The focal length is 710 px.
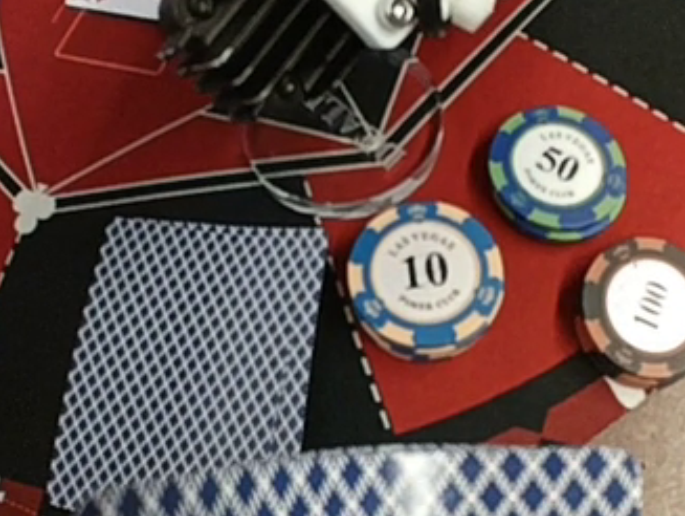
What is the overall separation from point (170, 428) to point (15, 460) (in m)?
0.050

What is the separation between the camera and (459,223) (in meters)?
0.183

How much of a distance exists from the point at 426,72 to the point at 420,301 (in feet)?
0.258

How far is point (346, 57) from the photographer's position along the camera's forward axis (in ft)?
0.418

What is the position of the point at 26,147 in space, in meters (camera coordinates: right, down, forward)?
(-0.108, -0.038, 0.223)

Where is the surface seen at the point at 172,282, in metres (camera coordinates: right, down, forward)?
(-0.049, 0.007, 0.199)

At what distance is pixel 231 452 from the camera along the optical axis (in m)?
0.178

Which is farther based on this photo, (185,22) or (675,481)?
(675,481)

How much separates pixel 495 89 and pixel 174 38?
0.127 metres

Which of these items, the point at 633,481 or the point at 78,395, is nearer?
the point at 633,481

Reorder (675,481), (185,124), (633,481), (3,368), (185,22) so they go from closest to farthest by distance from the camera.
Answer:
(633,481) < (185,22) < (675,481) < (3,368) < (185,124)

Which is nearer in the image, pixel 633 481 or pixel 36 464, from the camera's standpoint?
pixel 633 481

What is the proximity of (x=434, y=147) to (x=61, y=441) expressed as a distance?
0.444 feet

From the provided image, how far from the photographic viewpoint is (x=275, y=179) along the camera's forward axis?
8.07 inches

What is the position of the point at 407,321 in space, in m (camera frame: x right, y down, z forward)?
(0.016, 0.016, 0.175)

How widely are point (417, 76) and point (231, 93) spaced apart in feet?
0.337

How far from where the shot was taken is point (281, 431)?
17.6 cm

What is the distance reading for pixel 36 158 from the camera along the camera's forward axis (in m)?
0.221

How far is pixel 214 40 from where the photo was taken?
0.113 meters

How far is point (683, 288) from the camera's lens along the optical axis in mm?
175

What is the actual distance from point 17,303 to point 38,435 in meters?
0.041

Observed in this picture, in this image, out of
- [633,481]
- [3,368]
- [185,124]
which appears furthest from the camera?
[185,124]

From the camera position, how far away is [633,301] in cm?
17.5
